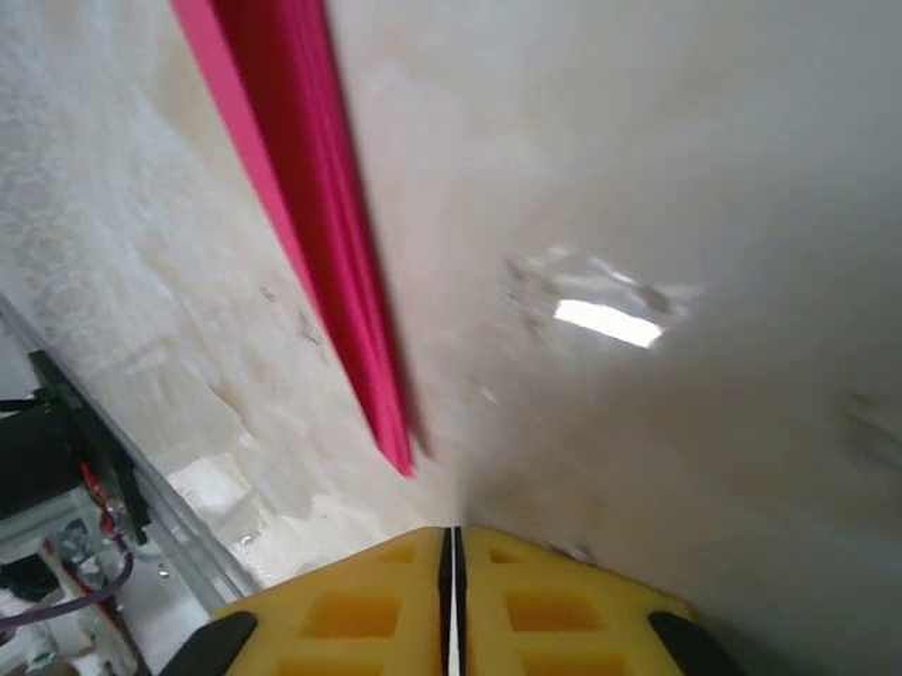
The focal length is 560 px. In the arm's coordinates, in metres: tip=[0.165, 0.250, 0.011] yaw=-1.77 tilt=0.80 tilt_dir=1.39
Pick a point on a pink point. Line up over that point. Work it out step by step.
Pink point: at (395, 437)
Where the gripper would land: (466, 544)
Error right in the image ≈ -0.015 m
Error up in the image ≈ 0.016 m
Image right, in the arm's axes = (cos(yaw), sin(yaw)) = (cos(-1.77), sin(-1.77)) = (-0.198, -0.980)
Image up, in the arm's axes = (-sin(yaw), cos(yaw)) = (0.980, -0.198)
Move = error right × image right + error up × image up = -0.015 × (-0.198, -0.980) + 0.016 × (0.980, -0.198) = (0.019, 0.012) m
Target = tip + move = (0.165, 0.250) + (0.019, 0.012) = (0.184, 0.262) m
Length of the move = √(0.019² + 0.012²) = 0.022 m
Lined up already (within 0.02 m)? 0.022 ≥ 0.02, so no
